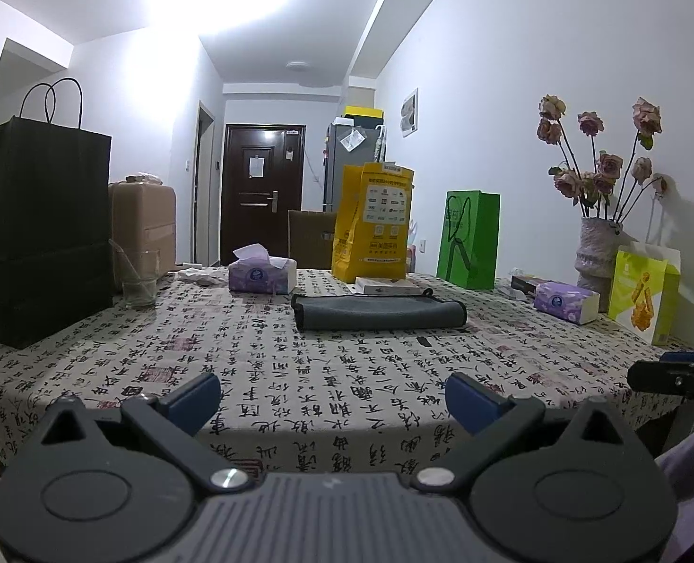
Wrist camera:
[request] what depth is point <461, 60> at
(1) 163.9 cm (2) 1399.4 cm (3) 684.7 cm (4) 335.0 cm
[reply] 1
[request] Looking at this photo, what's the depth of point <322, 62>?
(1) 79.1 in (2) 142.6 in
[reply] 2
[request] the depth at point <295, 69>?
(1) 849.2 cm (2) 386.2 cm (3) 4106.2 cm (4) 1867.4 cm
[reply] 2
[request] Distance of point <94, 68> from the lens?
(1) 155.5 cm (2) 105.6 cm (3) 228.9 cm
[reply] 3
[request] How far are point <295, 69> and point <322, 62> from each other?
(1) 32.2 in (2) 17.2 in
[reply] 2
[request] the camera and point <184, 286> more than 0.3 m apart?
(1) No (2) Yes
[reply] 2
